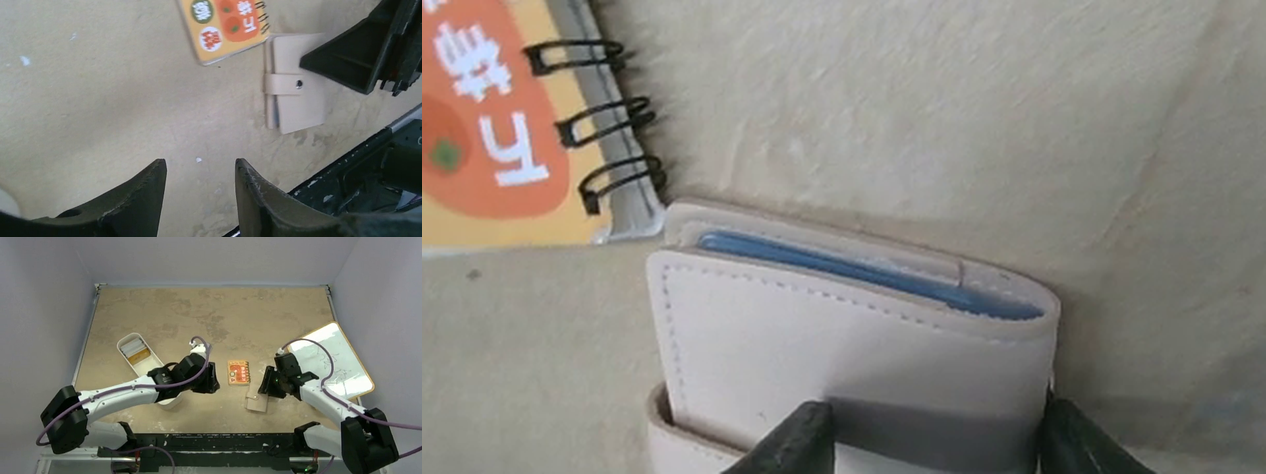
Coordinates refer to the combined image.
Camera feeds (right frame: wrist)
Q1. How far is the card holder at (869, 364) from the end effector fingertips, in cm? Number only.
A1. 1.7

